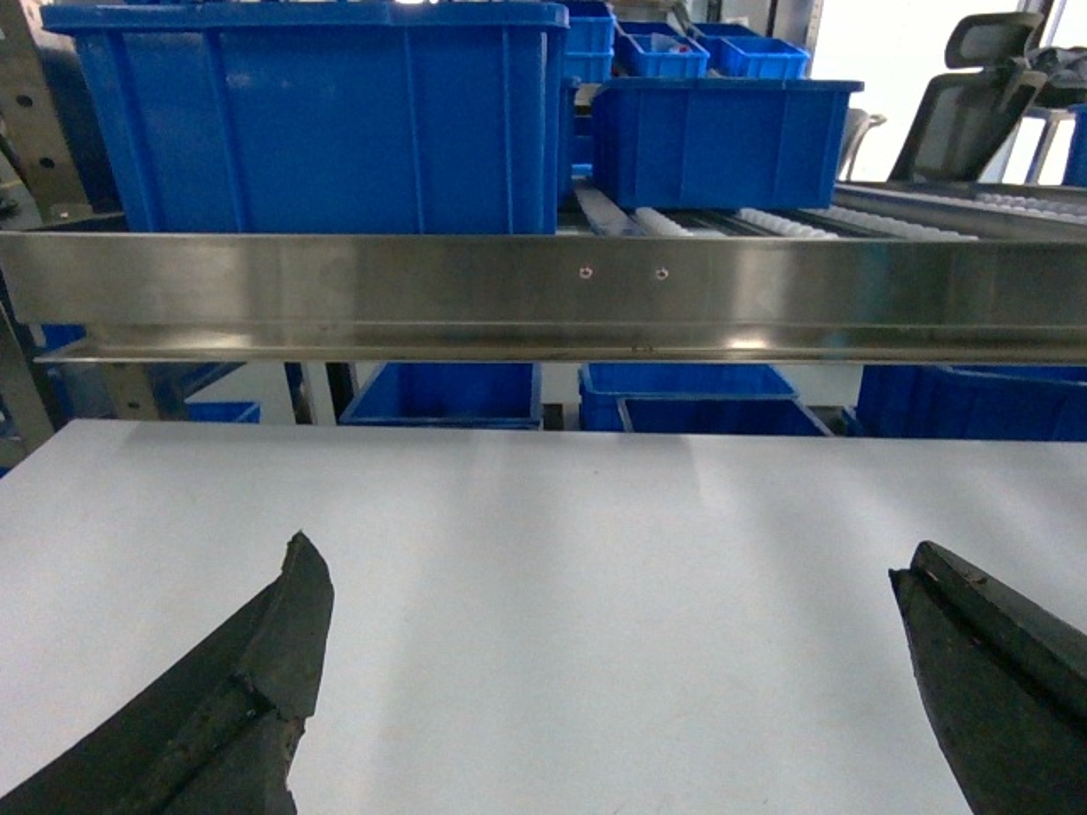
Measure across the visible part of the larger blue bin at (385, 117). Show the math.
Actual size ≈ 31.9 cm
Endpoints: (97, 117), (544, 117)
Apparent size = 544 - 97 = 447 px
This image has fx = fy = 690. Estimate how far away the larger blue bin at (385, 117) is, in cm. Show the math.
Depth = focal length · actual size / apparent size = 690 · 31.9 / 447 = 49.2 cm
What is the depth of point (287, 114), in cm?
47.8
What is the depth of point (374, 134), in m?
0.482
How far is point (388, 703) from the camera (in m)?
0.375
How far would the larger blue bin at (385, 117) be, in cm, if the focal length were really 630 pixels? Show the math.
Depth = focal length · actual size / apparent size = 630 · 31.9 / 447 = 45.0 cm
